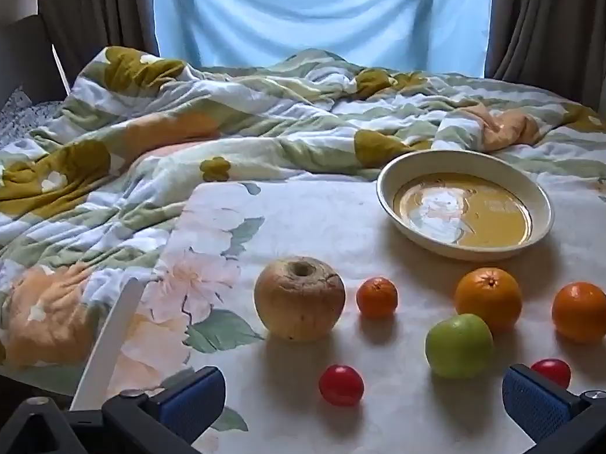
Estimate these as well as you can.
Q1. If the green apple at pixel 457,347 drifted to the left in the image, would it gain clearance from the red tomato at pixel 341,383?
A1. No.

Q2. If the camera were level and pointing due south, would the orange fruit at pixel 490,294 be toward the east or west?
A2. West.

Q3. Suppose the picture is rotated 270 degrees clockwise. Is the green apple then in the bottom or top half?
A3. Top.

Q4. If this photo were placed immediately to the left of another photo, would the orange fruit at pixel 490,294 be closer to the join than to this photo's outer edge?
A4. Yes.

